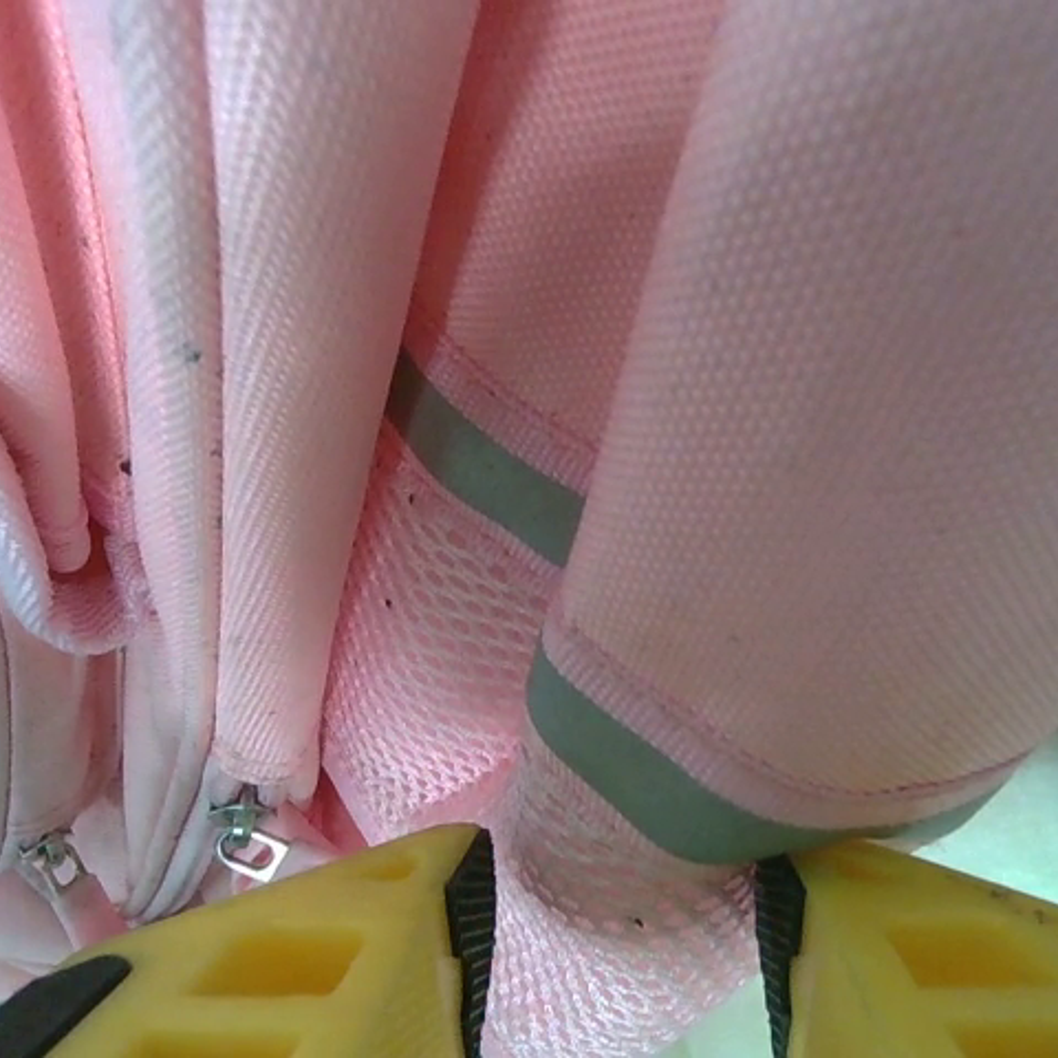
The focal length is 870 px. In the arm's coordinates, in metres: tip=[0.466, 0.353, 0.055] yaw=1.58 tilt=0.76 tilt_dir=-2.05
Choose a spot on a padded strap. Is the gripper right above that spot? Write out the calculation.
Padded strap: at (862, 444)
Where the gripper would land: (627, 866)
Gap right in the image ~ 0.027 m
Gap up in the image ~ 0.046 m
Image right, in the arm's axes = (cos(yaw), sin(yaw)) = (cos(1.58), sin(1.58)) = (-0.009, 1.000)
Image up, in the arm's axes = (-sin(yaw), cos(yaw)) = (-1.000, -0.009)
Move = gap right * image right + gap up * image up = 0.027 * (-0.009, 1.000) + 0.046 * (-1.000, -0.009) = (-0.046, 0.027) m
New position = tip + move = (0.466, 0.353) + (-0.046, 0.027) = (0.420, 0.380) m
Distance to move = sqrt((-0.046)**2 + 0.027**2) = 0.053 m
Lined up (within 0.02 m)? 0.053 >= 0.02, so no
